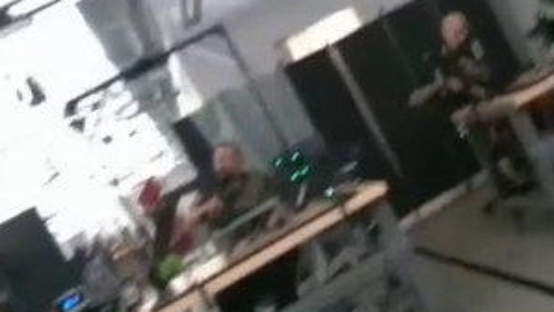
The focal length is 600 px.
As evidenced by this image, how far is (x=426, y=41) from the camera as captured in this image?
409.2 cm

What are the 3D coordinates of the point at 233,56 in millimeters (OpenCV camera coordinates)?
(-264, -627, 4047)

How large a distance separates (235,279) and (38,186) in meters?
1.810

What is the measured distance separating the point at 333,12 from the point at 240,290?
2.302 m

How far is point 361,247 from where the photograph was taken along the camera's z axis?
8.637 feet

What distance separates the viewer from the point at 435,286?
129.86 inches

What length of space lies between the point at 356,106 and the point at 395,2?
759 millimetres

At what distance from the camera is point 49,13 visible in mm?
3908

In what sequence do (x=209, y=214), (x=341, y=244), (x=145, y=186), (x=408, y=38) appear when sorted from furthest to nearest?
(x=408, y=38)
(x=145, y=186)
(x=209, y=214)
(x=341, y=244)

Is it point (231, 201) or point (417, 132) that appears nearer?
point (231, 201)

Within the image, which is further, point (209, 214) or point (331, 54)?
point (331, 54)

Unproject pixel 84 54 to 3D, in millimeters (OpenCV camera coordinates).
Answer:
(-1139, -594, 3902)

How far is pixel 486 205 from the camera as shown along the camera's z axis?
4.250 m

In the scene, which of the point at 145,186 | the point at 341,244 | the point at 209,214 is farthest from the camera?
the point at 145,186

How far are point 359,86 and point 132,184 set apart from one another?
1605 mm

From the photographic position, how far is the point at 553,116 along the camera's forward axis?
10.249 ft

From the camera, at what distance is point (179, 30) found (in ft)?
13.483

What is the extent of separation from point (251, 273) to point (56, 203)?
1.630 meters

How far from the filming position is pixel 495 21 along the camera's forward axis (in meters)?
4.018

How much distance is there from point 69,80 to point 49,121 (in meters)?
0.276

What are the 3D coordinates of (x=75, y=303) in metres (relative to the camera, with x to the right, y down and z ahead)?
(-0.823, 0.612, 2.540)

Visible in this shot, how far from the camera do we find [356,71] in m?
4.134
